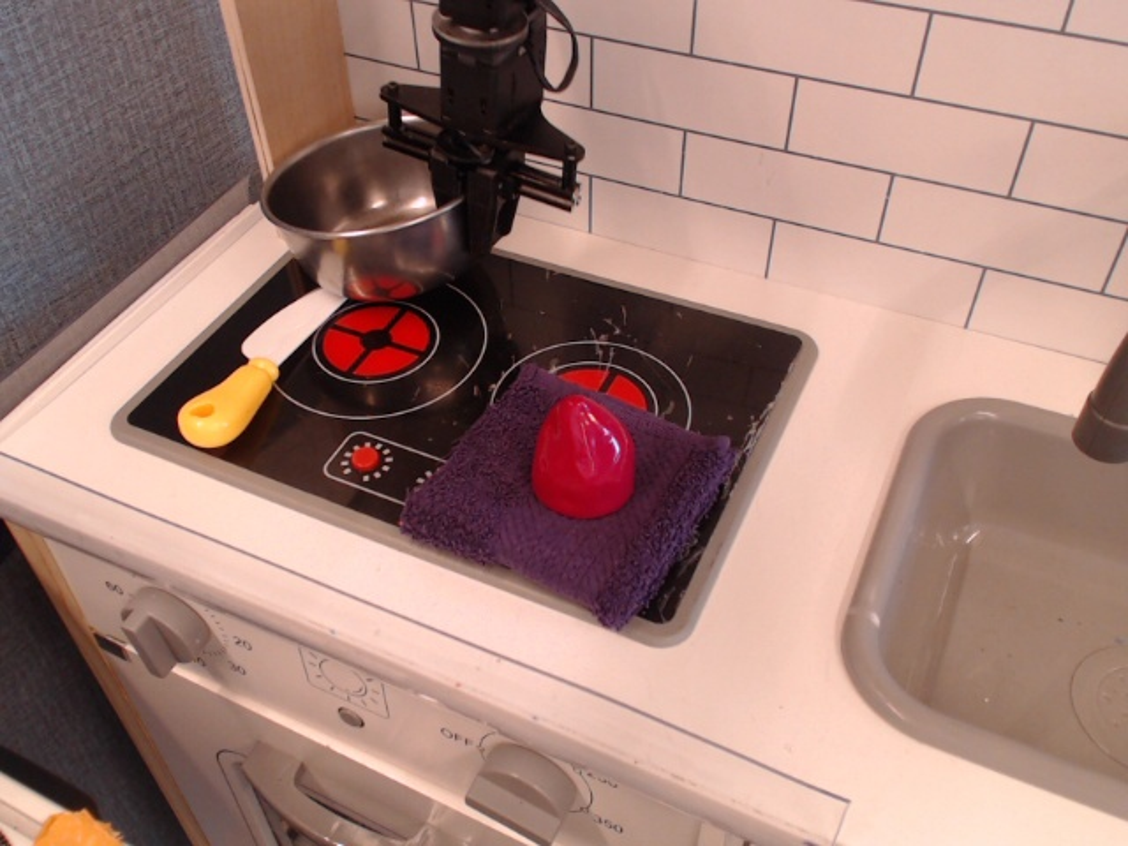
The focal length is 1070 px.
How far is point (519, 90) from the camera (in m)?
0.482
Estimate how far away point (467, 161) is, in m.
0.498
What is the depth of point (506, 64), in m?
0.462
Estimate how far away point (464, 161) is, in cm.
49.9
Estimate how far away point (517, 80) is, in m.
0.476
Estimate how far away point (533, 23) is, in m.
0.469
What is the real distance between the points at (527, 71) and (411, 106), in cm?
5.6
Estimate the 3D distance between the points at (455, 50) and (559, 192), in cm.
7.5
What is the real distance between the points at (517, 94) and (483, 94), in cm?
2.4
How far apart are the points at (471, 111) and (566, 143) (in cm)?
4.4
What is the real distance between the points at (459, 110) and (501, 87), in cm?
2.3
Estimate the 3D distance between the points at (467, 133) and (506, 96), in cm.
2.4
